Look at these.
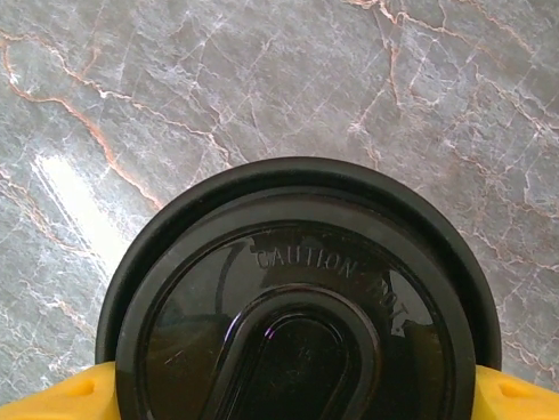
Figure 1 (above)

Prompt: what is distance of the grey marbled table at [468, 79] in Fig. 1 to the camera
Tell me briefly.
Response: Roughly 18.5 cm from the viewpoint.

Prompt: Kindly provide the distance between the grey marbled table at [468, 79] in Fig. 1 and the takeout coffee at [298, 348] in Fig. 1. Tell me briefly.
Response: Estimated: 15.1 cm.

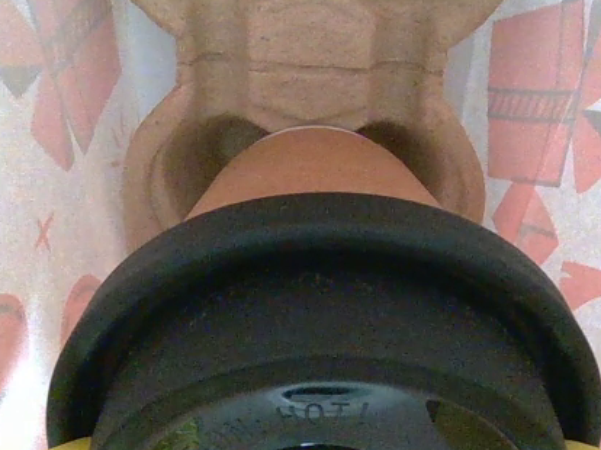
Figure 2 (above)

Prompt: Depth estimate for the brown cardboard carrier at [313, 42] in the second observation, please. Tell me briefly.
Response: Close to 15.8 cm.

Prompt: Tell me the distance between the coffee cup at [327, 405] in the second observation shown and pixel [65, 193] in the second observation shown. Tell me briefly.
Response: Roughly 10.6 cm in a straight line.

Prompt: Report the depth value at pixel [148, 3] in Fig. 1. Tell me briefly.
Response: The camera is 19.4 cm from pixel [148, 3] in Fig. 1.

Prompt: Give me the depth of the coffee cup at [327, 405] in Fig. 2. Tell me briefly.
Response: Roughly 6.6 cm.

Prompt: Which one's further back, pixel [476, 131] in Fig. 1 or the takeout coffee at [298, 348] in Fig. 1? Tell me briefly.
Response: Pixel [476, 131] in Fig. 1.

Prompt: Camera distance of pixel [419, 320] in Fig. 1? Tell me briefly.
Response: Depth: 8.1 cm.

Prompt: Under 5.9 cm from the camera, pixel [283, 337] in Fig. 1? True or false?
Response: false

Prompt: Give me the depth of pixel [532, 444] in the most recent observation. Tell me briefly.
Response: Estimated at 6.9 cm.

